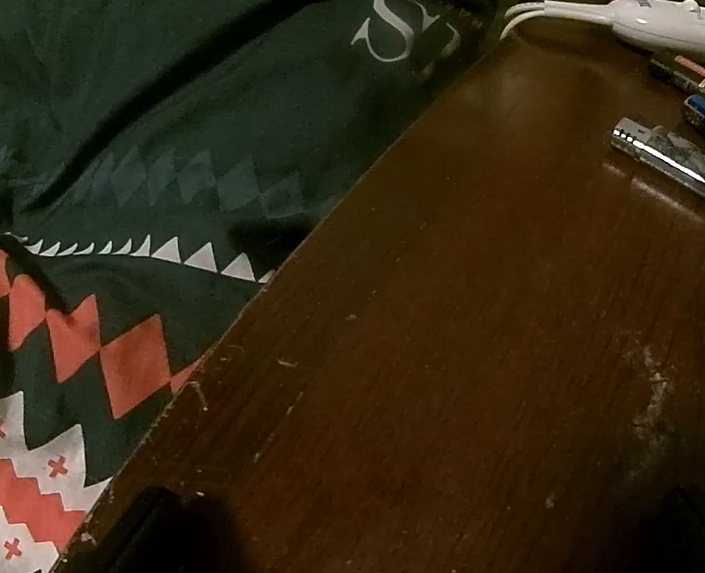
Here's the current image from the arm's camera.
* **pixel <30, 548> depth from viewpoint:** 8.1in
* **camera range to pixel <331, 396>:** 4.7in
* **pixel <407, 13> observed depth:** 8.7in
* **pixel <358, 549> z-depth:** 3.9in
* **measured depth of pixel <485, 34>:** 9.0in
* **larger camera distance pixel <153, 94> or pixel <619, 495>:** pixel <153, 94>
